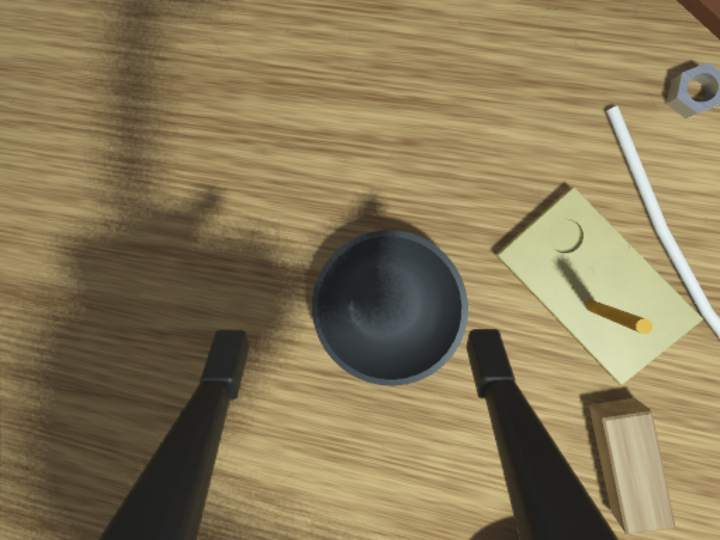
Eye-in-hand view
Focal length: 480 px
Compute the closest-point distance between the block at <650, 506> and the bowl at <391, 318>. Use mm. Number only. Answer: 72
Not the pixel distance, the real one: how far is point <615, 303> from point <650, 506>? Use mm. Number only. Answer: 93
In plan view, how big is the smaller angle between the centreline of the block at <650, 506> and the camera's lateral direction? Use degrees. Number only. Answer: 78
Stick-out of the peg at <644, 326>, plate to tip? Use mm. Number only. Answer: 56
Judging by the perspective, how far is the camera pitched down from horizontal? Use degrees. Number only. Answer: 81
